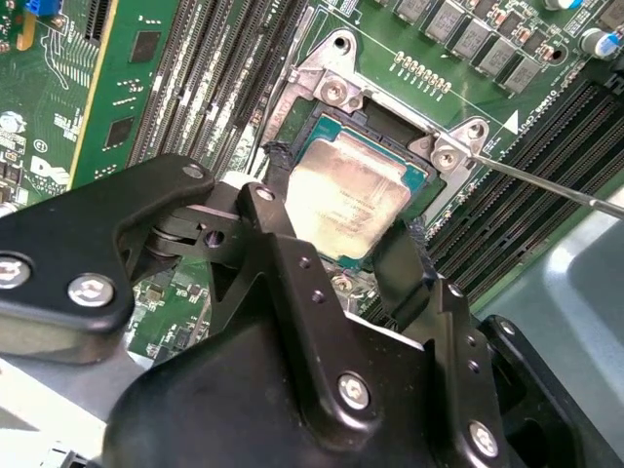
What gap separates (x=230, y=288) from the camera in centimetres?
10.2

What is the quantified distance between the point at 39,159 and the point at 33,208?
10.4cm

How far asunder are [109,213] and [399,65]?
0.099 metres

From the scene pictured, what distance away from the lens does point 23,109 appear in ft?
0.460

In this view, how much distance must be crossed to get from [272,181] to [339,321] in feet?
0.214

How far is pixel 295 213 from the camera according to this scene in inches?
5.91

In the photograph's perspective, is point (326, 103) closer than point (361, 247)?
Yes

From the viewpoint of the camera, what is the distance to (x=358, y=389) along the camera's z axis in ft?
0.206

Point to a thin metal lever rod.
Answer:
(546, 186)

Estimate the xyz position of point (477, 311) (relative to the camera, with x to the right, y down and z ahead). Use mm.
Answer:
(79, 38, 183)

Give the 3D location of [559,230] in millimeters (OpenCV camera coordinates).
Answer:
(102, -1, 158)

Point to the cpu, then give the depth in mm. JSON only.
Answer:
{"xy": [346, 200], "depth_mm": 146}

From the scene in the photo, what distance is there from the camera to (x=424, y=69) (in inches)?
4.98

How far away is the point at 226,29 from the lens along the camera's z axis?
121 mm

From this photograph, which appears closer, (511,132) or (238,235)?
(238,235)

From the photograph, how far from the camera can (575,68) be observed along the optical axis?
0.407 feet

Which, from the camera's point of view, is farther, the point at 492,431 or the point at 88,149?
the point at 88,149

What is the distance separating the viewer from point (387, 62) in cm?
12.6

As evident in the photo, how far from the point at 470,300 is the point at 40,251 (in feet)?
0.552
